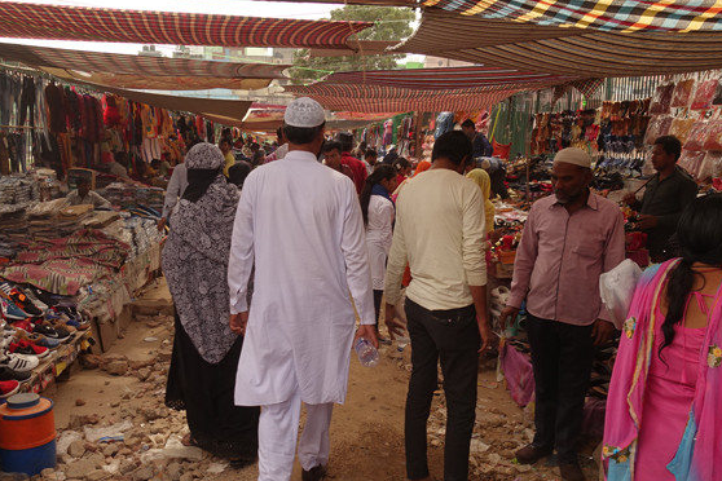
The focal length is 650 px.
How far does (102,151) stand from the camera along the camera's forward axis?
11.0m

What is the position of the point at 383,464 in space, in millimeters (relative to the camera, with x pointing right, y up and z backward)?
(140, -1410, -3990)

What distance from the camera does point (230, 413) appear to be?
4.05 m

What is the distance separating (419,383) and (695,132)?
508 centimetres

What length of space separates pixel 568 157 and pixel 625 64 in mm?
2084

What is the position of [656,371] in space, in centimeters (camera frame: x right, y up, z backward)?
(98, -44, -219)

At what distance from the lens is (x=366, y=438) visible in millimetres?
4405

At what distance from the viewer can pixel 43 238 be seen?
22.6 feet

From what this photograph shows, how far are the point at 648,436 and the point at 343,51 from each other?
4847mm

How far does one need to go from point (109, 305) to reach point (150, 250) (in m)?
2.52

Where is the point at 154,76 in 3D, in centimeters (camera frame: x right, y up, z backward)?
(-263, 207, -820)

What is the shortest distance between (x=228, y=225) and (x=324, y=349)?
1.33 m

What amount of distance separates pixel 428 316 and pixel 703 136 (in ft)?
16.2

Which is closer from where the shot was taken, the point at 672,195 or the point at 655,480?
the point at 655,480

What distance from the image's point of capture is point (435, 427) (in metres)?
4.76

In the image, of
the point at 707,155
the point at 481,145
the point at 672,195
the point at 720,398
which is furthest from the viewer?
the point at 481,145

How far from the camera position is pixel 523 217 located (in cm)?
734

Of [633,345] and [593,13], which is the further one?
[593,13]

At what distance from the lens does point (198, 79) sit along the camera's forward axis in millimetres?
8715

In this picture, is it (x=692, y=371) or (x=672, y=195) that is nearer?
(x=692, y=371)

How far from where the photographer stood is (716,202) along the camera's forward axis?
6.85ft

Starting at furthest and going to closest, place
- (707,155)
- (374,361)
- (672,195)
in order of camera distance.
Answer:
(707,155) > (672,195) > (374,361)

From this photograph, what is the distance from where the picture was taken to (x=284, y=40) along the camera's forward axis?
19.1 feet
